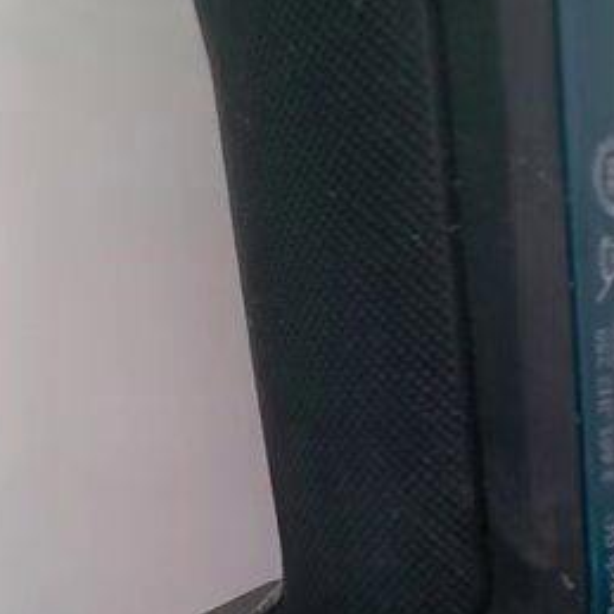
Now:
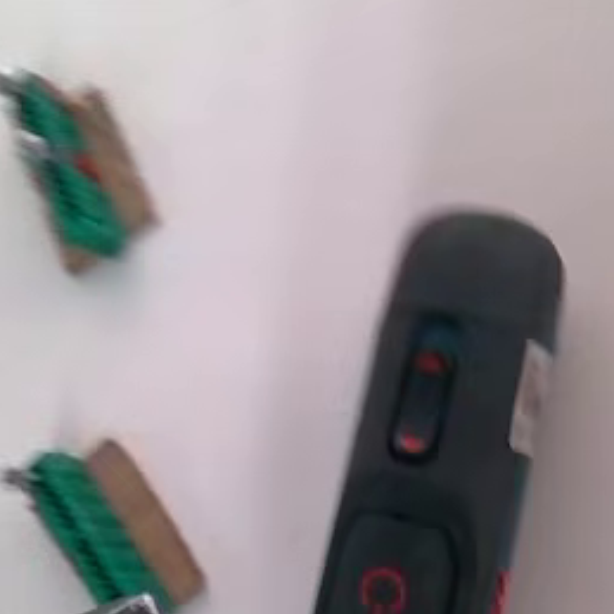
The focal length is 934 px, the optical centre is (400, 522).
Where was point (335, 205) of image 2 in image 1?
out of view
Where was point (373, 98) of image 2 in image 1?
out of view
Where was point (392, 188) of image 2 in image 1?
out of view
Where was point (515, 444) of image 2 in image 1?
moved
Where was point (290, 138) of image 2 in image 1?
out of view
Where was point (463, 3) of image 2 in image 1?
out of view
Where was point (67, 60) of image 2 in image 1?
out of view
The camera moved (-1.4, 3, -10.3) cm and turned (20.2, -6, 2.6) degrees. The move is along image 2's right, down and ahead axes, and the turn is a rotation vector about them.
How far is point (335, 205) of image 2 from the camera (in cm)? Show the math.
Match in image 1: out of view, so can't triangulate
Depth by eye ≈ 20.7 cm
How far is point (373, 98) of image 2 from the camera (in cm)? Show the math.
Match in image 1: out of view, so can't triangulate
Depth by eye ≈ 20.7 cm
